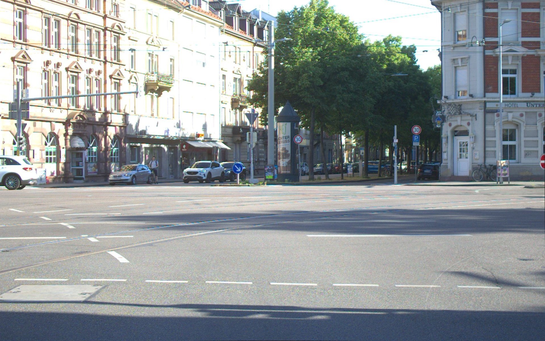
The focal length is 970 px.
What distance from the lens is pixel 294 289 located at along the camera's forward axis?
10.7 m

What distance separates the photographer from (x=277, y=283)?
11074mm

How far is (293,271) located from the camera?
476 inches

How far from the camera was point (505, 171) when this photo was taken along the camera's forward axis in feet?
174

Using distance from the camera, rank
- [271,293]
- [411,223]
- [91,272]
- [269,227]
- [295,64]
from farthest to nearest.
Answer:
[295,64]
[411,223]
[269,227]
[91,272]
[271,293]

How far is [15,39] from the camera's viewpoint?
60.0m

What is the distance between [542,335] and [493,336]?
42 centimetres

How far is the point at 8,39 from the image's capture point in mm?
59073

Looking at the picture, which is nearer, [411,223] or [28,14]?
[411,223]

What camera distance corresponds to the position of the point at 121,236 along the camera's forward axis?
54.8ft

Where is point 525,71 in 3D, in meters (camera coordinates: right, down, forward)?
(16.59, -6.17, 63.34)

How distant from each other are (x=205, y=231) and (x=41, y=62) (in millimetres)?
48164

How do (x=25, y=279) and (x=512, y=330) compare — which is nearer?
(x=512, y=330)

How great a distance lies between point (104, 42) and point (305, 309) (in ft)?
213

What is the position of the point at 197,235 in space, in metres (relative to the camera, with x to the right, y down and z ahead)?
(-1.26, 1.18, 16.80)

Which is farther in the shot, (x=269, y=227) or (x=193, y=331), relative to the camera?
(x=269, y=227)

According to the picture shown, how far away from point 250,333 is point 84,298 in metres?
2.22

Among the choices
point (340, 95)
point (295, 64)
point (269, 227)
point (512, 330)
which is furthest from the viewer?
point (340, 95)

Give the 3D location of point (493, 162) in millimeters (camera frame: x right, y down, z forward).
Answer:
(13168, -283, 57532)

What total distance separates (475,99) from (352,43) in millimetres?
14656

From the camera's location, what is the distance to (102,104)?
236 feet

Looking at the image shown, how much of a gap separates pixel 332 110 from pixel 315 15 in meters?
8.97

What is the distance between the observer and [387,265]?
41.9 feet
